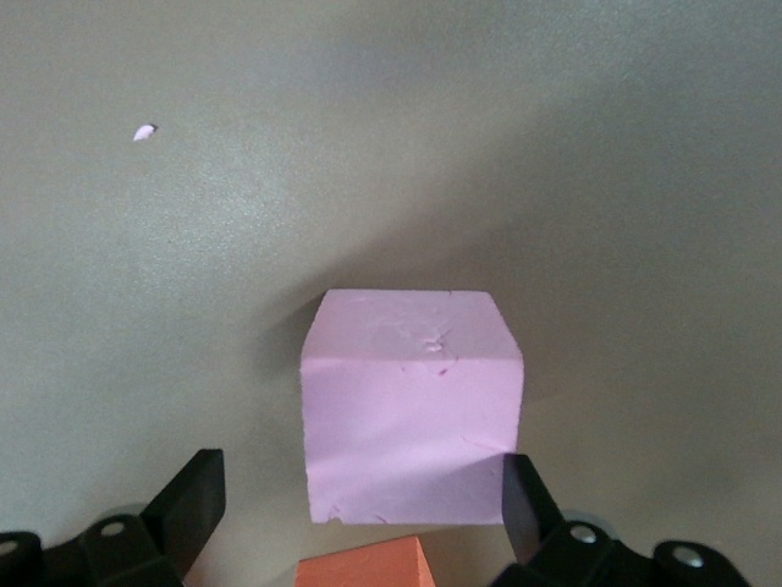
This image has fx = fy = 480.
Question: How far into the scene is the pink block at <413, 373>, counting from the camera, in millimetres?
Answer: In this image, the depth of the pink block at <413, 373> is roughly 134 mm.

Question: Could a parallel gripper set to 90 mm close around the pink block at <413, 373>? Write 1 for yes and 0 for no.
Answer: 1

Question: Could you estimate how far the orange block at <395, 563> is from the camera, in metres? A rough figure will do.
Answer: The distance from the camera to the orange block at <395, 563> is 0.22 m.

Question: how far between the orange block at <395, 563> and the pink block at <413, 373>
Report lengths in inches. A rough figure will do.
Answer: Measured point to point, the orange block at <395, 563> and the pink block at <413, 373> are 5 in apart.

